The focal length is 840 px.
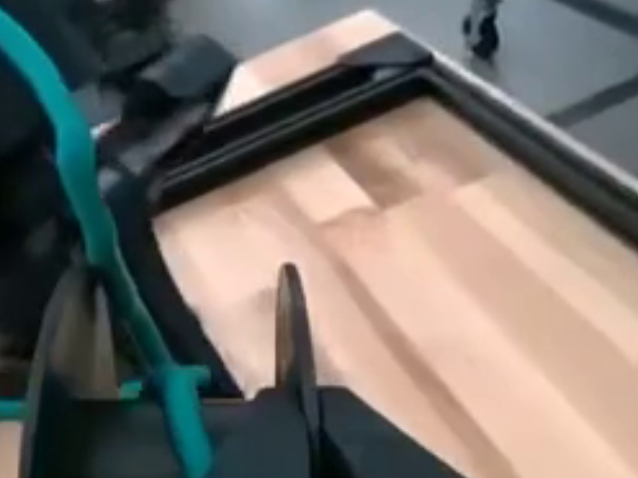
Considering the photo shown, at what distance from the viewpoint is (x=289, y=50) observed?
2.708 ft

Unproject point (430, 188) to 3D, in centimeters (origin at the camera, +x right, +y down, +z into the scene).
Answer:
(7.7, -3.5, 60.2)

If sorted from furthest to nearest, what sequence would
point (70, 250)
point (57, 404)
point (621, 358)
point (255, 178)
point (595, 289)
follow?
point (255, 178)
point (595, 289)
point (621, 358)
point (70, 250)
point (57, 404)

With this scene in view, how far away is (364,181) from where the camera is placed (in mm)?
629

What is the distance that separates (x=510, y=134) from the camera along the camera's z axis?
61.4 centimetres

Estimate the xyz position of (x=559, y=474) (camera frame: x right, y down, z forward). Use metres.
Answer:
(0.113, 0.112, 0.402)

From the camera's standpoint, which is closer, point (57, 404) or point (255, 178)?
point (57, 404)

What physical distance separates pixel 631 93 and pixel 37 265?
2.023 m

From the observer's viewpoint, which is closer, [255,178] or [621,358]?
[621,358]

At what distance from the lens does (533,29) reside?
2405mm

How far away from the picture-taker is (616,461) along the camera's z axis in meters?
0.402

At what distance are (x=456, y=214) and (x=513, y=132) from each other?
85mm

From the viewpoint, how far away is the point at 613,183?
539 millimetres

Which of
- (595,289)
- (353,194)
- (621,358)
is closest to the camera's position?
(621,358)

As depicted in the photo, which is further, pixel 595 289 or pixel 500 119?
pixel 500 119

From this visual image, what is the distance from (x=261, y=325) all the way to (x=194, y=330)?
0.875 feet

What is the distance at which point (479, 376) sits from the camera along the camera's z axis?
1.510 ft

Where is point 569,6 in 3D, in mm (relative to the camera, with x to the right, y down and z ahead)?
(691, -648, 2462)

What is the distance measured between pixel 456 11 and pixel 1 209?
252.0cm

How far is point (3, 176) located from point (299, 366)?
0.490ft

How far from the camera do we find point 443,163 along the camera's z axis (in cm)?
62.2

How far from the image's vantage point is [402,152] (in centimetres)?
64.4

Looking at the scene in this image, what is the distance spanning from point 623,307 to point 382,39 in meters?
0.359
